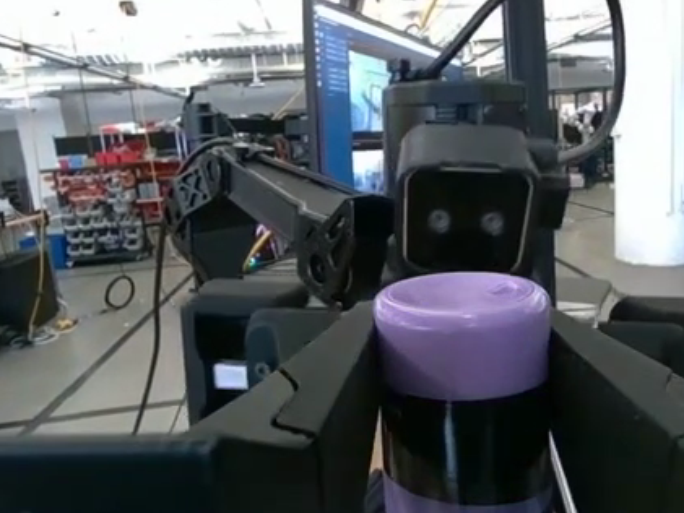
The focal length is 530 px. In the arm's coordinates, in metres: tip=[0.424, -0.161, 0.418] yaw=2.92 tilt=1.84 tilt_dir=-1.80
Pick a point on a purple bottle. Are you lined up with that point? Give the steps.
Purple bottle: at (465, 377)
Going straight down, the gripper lands at: (459, 327)
Error right in the image ≈ -0.001 m
Error up in the image ≈ -0.023 m
Image right, in the arm's axes = (cos(yaw), sin(yaw)) = (cos(2.92), sin(2.92)) = (-0.976, 0.220)
Image up, in the arm's axes = (-sin(yaw), cos(yaw)) = (-0.220, -0.976)
Move = error right · image right + error up · image up = -0.001 · (-0.976, 0.220) + (-0.023) · (-0.220, -0.976) = (0.006, 0.022) m
Goal = tip + move = (0.424, -0.161) + (0.006, 0.022) = (0.430, -0.139) m
Distance to move = √(0.006² + 0.022²) = 0.023 m
Lined up (within 0.02 m)? 0.023 ≥ 0.02, so no
